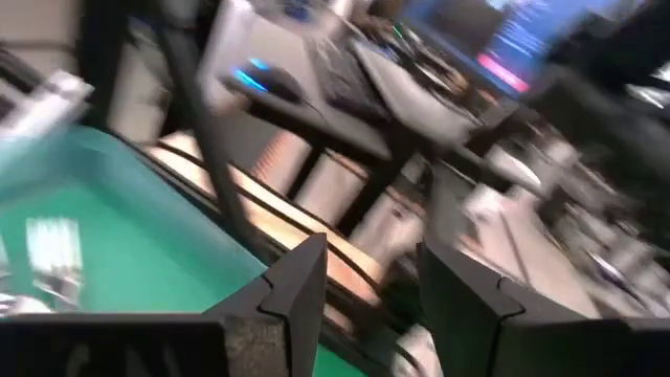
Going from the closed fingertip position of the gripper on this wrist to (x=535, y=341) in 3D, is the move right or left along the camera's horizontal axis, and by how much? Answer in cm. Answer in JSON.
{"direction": "right", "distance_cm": 1.9}

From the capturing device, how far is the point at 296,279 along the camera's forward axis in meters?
0.073

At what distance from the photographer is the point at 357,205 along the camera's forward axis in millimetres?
749

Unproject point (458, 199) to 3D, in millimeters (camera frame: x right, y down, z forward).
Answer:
(166, 14, 471)

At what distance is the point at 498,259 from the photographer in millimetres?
3087

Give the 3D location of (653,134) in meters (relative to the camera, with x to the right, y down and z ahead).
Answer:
(0.231, -0.040, 0.247)

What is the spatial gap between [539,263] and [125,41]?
4.045 meters

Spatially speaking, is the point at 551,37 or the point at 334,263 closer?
the point at 334,263

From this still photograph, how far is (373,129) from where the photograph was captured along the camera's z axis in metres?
0.734

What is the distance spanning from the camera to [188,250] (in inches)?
12.77

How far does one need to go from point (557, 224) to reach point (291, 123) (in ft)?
16.026

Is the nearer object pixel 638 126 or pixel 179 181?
pixel 638 126

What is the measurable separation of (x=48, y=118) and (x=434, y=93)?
977 mm

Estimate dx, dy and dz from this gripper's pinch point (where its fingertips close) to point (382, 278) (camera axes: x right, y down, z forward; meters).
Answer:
(0.033, 0.069, 0.226)

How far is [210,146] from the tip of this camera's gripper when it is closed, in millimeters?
219

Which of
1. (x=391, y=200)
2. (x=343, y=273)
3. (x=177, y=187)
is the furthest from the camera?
(x=391, y=200)

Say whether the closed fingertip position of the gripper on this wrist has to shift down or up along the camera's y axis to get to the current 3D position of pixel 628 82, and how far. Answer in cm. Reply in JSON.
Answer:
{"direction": "up", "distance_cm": 9.5}

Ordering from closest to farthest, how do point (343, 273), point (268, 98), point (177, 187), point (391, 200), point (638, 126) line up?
point (638, 126) → point (177, 187) → point (343, 273) → point (268, 98) → point (391, 200)

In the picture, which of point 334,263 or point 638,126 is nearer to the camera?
point 638,126

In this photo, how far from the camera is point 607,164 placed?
0.839 ft

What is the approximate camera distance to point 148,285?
0.959 ft

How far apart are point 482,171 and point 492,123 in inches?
3.11

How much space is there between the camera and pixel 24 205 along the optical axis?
0.285 m

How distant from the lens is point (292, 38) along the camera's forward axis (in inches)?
38.34

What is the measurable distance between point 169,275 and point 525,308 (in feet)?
1.036

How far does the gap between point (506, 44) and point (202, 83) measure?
0.661 meters

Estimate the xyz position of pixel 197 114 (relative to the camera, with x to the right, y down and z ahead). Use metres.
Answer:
(-0.115, -0.061, 0.277)
